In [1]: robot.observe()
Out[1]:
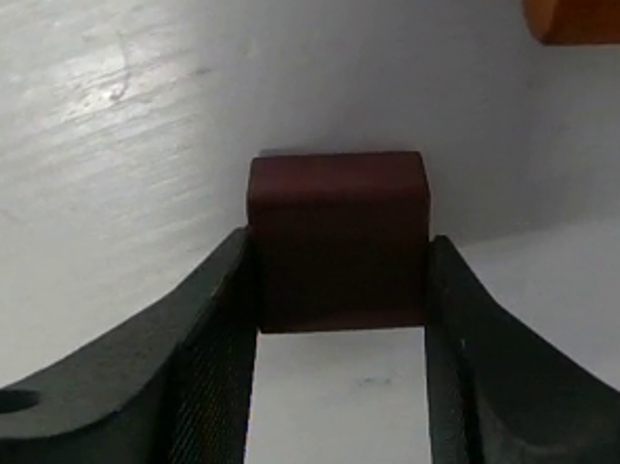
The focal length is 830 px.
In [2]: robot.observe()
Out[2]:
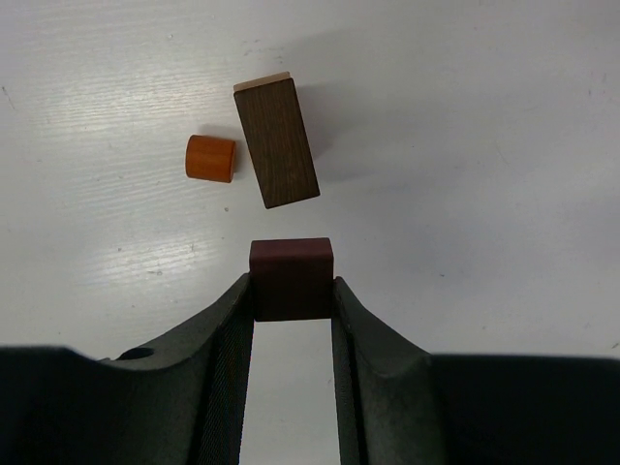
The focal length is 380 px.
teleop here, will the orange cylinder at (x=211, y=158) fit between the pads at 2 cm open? no
